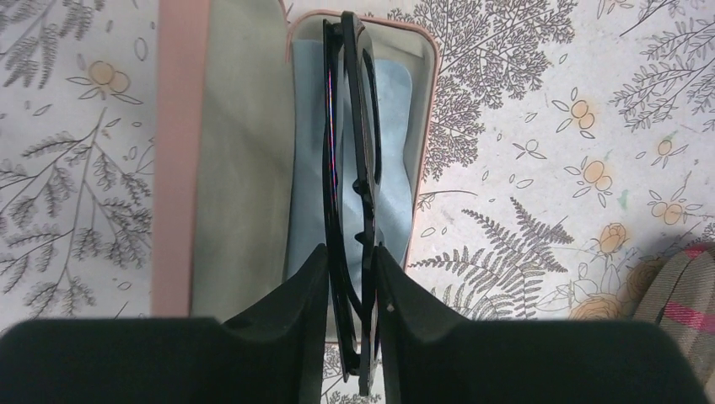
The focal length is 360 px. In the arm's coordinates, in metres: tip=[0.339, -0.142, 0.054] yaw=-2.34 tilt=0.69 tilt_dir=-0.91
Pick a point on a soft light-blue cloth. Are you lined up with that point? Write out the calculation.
Soft light-blue cloth: pixel (306, 233)
Where the gripper would land if lowered straight down: (354, 251)
Error right in the image ≈ -0.020 m
Error up in the image ≈ -0.003 m
Image right, in the arm's axes = (cos(yaw), sin(yaw)) = (cos(-2.34), sin(-2.34)) = (-0.696, -0.718)
Image up, in the arm's axes = (-sin(yaw), cos(yaw)) = (0.718, -0.696)
Move = error right × image right + error up × image up = -0.020 × (-0.696, -0.718) + (-0.003) × (0.718, -0.696) = (0.012, 0.016) m
Goal = tip + move = (0.339, -0.142) + (0.012, 0.016) = (0.351, -0.126) m
Length of the move = √(0.012² + 0.016²) = 0.02000 m
Lined up (within 0.02 m)? 0.02000 ≥ 0.02, so no
